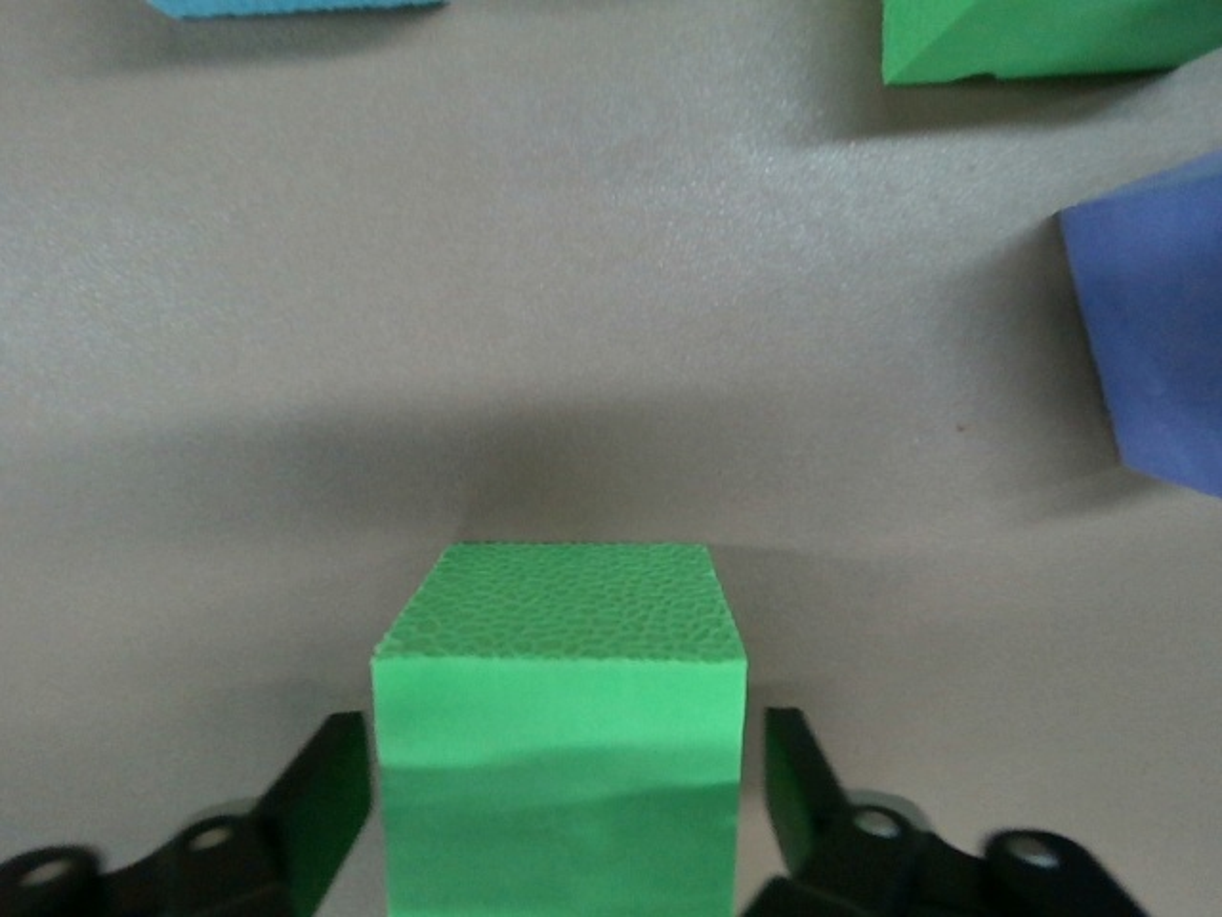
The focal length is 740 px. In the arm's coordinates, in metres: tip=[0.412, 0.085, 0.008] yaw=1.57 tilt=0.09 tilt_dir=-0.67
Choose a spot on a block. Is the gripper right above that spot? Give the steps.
Block: pixel (556, 726)
Going straight down, the gripper lands at: (567, 730)
Offset right in the picture ~ 0.003 m
Offset up in the picture ~ 0.028 m
Picture right, in the arm's axes = (cos(yaw), sin(yaw)) = (cos(1.57), sin(1.57)) = (0.001, 1.000)
Picture up, in the arm's axes = (-sin(yaw), cos(yaw)) = (-1.000, 0.001)
Move = offset right * picture right + offset up * picture up = 0.003 * (0.001, 1.000) + 0.028 * (-1.000, 0.001) = (-0.028, 0.003) m
Goal = tip + move = (0.412, 0.085) + (-0.028, 0.003) = (0.384, 0.088) m
Distance to move = sqrt((-0.028)**2 + 0.003**2) = 0.028 m
Lined up (within 0.02 m)? 0.028 >= 0.02, so no
